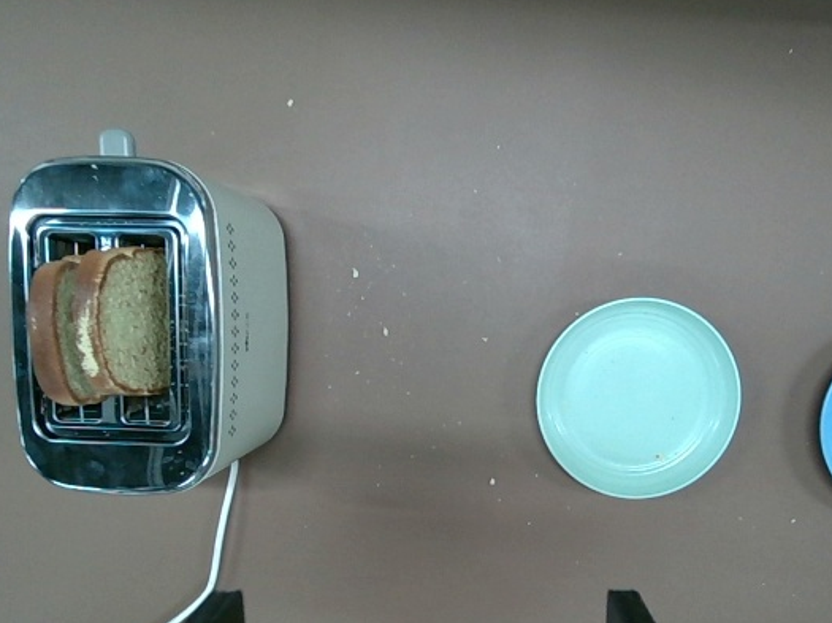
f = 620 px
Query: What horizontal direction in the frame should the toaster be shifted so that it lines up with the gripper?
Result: Right.
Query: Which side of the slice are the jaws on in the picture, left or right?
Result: Right.
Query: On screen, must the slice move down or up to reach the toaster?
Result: Down.
